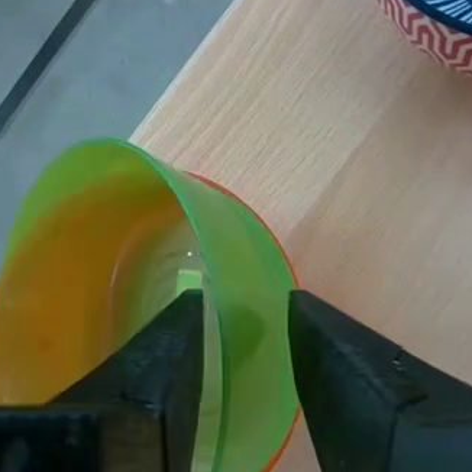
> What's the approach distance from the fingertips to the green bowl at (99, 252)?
7.9cm
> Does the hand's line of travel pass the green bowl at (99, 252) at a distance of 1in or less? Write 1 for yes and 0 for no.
0
